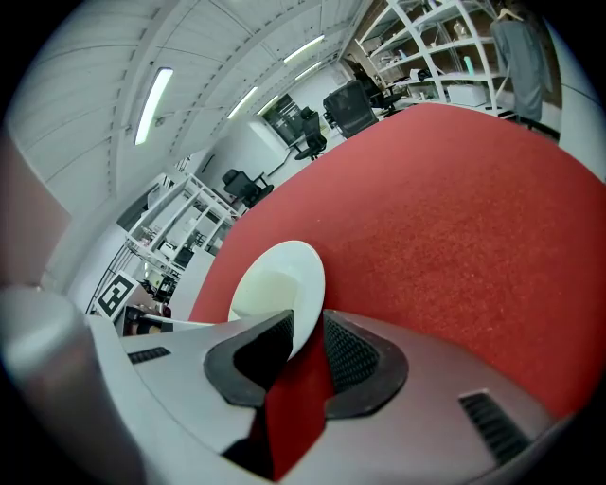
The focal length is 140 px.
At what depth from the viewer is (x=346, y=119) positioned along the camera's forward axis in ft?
4.333

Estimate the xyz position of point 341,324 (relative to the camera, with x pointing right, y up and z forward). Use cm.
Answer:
(2.3, -5.1, 8.1)

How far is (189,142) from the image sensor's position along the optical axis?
245.2cm

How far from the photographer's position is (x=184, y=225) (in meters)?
2.100

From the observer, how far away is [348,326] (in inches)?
3.01

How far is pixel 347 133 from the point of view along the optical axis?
144.1 cm

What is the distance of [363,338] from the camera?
6.2 centimetres

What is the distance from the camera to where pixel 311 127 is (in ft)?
6.446

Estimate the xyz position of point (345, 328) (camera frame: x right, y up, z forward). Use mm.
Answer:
(24, -51, 76)

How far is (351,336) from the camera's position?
0.069 metres

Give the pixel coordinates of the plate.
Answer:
[295, 260]

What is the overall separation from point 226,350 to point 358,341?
0.065 m
